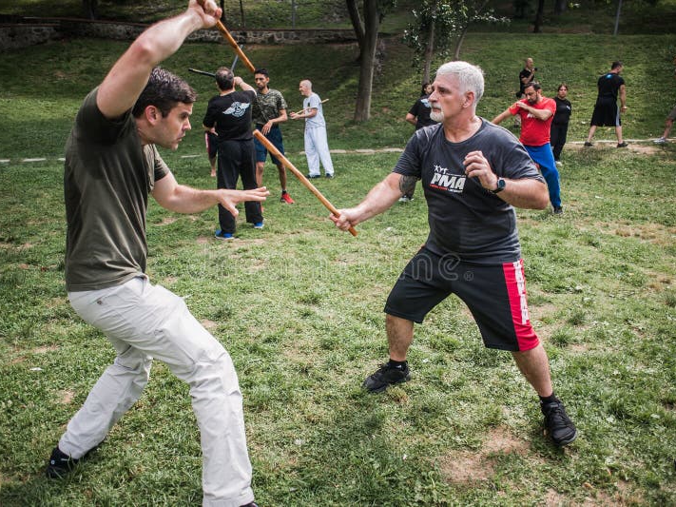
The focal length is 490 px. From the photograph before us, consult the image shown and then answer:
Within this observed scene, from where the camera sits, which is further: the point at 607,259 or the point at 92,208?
the point at 607,259

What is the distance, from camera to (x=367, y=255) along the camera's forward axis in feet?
22.4

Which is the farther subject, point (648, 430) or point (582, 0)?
point (582, 0)

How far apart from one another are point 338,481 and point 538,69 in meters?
23.1

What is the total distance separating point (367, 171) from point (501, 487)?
9.70 m

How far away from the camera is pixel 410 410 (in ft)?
12.2

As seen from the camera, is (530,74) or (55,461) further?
(530,74)

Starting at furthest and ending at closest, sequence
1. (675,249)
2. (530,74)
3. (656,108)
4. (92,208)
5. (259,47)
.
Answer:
1. (259,47)
2. (656,108)
3. (530,74)
4. (675,249)
5. (92,208)

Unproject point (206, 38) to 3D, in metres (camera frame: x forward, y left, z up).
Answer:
(29.37, 7.96, 13.02)

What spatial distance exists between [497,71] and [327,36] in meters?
11.0

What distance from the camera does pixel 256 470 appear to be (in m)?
3.14

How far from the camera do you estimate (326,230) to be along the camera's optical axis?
26.0ft

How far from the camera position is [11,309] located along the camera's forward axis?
522 cm

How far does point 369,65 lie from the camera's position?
1863cm

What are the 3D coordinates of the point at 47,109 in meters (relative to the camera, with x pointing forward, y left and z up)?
(20.76, 12.53, 6.18)

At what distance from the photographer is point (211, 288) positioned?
5745 mm

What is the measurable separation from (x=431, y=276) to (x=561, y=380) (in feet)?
5.02

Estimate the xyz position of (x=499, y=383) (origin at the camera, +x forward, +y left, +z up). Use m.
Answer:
(4.03, -1.33, -1.07)

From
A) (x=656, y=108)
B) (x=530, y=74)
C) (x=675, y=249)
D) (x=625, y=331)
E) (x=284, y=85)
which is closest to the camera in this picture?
(x=625, y=331)

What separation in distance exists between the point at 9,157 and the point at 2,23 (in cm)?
1987

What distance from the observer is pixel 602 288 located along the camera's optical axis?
578 centimetres

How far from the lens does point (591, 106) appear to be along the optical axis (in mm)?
18507

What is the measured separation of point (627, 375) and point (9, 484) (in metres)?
4.60
